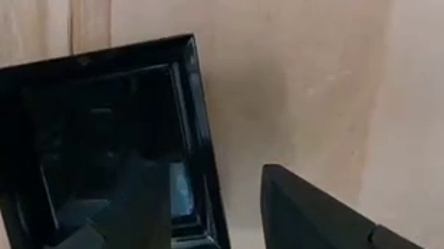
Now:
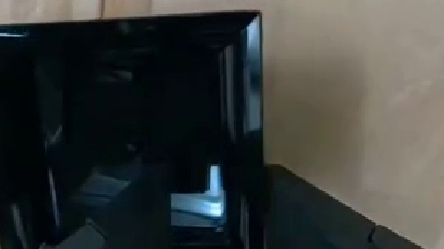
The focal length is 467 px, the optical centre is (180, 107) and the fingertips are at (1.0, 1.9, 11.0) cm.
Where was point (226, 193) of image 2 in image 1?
[190, 180]
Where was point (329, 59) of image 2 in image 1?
[254, 65]
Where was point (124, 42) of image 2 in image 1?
[93, 69]
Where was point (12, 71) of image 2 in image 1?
[3, 103]
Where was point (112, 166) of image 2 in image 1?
[97, 171]
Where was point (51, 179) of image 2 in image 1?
[42, 187]
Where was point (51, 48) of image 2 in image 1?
[34, 79]
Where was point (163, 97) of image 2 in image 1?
[125, 108]
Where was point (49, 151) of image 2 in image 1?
[44, 167]
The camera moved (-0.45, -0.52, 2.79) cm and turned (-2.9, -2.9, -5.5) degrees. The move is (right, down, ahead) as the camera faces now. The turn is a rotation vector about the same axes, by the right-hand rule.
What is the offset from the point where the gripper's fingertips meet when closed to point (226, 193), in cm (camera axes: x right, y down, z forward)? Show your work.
In image 1: (190, 180)
Lens distortion: small
With the camera's turn undone = (190, 180) rotated by (2.9, 2.9, 5.5) degrees = (208, 158)
Parallax in y = 158 - 193 = -35 px
Pixels from centre = 158 - 107 = 51 px
Depth = (focal length × move down - pixels from centre × move ahead) / parallax = (467 × (-0.52) - 51 × 2.79) / (-35) = (-242.84 - 142.29) / (-35) = -385.13 / (-35) = 11.0 cm
Right of the camera = (x - centre x) × depth / focal length = (226 - 180) × 11.0 / 467 = 1.1 cm
Down from the camera = (y - centre y) × depth / focal length = (193 - 107) × 11.0 / 467 = 2.0 cm
From the fingertips = (right, down, depth) - fingertips = (1.1, 2.0, 11.0) - (1.0, 1.9, 11.0) = (0.1, 0.1, 0.0) cm
Would closing now pinch that exact spot? yes
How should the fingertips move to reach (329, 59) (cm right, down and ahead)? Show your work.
In image 1: (254, 65)
Lens distortion: small
With the camera's turn undone = (254, 65) rotated by (2.9, 2.9, 5.5) degrees = (284, 49)
Parallax in x = 284 - 329 = -45 px
Pixels from centre = 284 - 180 = 104 px
Depth = (focal length × move right - pixels from centre × move ahead) / parallax = (467 × (-0.45) - 104 × 2.79) / (-45) = (-210.15 - 290.16) / (-45) = -500.31 / (-45) = 11.1 cm
Right of the camera = (x - centre x) × depth / focal length = (329 - 180) × 11.1 / 467 = 3.5 cm
Down from the camera = (y - centre y) × depth / focal length = (59 - 107) × 11.1 / 467 = -1.1 cm
From the fingertips = (right, down, depth) - fingertips = (3.5, -1.1, 11.1) - (1.0, 1.9, 11.0) = (2.5, -3.0, 0.1) cm
Would closing now pinch that exact spot? no
